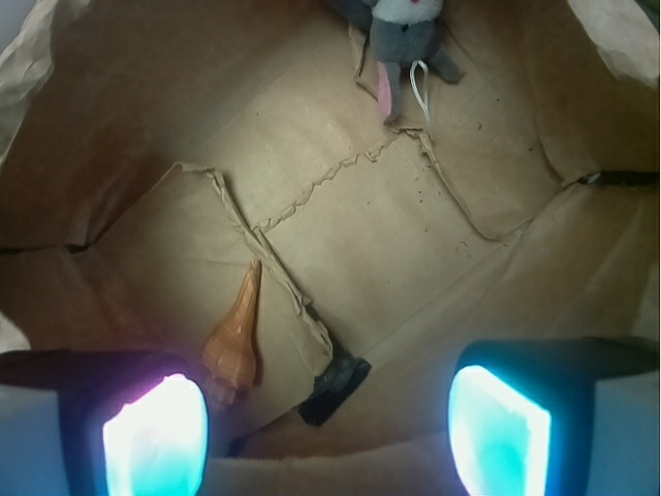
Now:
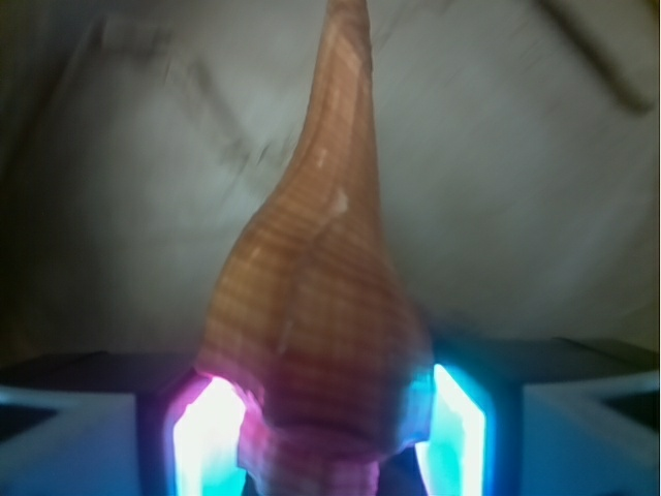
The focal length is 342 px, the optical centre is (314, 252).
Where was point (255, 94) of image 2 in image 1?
[277, 172]
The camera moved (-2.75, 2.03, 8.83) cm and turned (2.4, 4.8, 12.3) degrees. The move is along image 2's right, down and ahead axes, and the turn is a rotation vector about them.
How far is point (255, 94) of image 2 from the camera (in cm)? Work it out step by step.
In image 1: (277, 172)
Lens distortion: small
Corrected for the turn = (277, 172) rotated by (-2.4, -4.8, -12.3) degrees = (233, 199)
Disparity in y = 199 - 94 = 105 px
Pixels from centre = 199 - 252 = -53 px
Depth = (focal length · move down - pixels from centre · move ahead) / disparity = (342 · 2.03 - (-53) · 8.83) / 105 = (694.26 - (-467.99)) / 105 = 1162.25 / 105 = 11.1 cm
